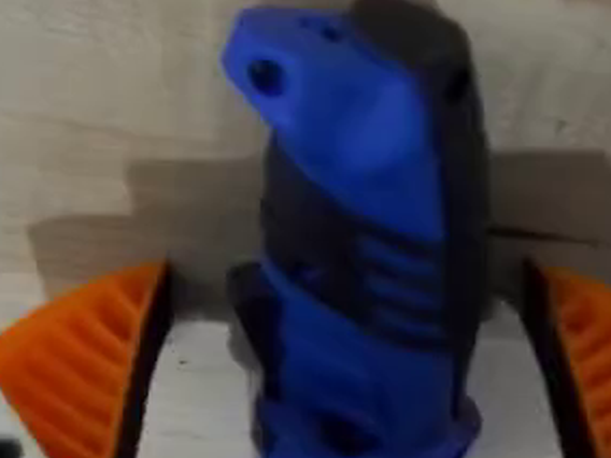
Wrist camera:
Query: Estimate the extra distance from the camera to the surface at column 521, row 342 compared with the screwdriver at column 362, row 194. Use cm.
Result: 4.6
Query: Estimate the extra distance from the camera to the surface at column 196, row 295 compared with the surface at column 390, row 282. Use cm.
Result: 4.6
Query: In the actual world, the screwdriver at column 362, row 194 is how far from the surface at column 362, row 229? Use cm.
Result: 0.8
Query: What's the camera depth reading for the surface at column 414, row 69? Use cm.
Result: 14.9
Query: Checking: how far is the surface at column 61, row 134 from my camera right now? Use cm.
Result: 17.0
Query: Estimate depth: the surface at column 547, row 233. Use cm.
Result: 18.2
